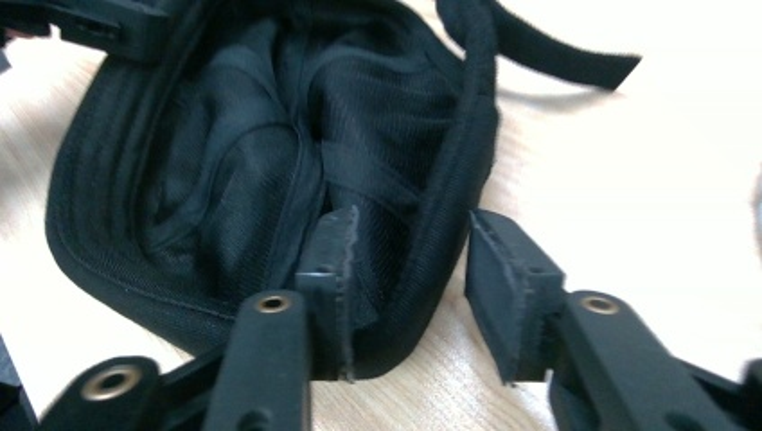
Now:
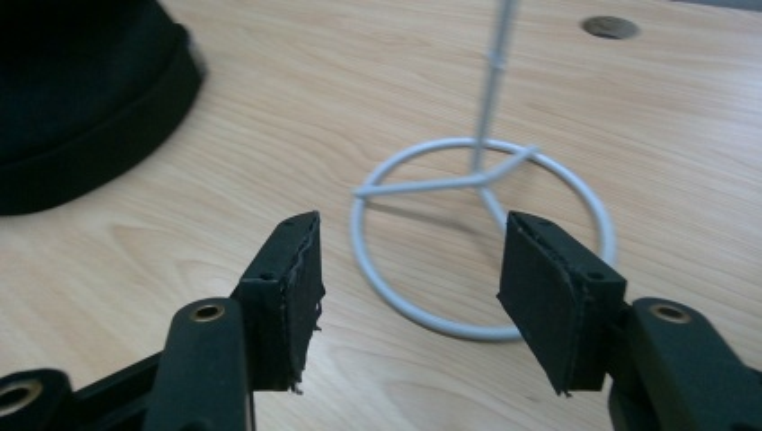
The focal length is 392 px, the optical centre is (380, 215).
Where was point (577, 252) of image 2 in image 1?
on the gripper
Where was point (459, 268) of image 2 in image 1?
out of view
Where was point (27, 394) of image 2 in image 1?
on the gripper
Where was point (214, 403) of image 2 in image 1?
on the gripper
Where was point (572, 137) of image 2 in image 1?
out of view
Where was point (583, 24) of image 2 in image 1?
out of view
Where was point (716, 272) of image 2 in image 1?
out of view
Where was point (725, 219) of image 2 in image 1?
out of view
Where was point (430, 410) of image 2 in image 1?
out of view
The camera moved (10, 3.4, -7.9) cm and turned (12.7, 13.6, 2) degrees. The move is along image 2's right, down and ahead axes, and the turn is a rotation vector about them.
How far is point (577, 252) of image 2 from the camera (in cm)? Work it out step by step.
In image 1: it moves with the camera, so can't triangulate
Depth ≈ 8.0 cm
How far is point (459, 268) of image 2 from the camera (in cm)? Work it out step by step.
In image 1: out of view, so can't triangulate
Depth ≈ 19.6 cm
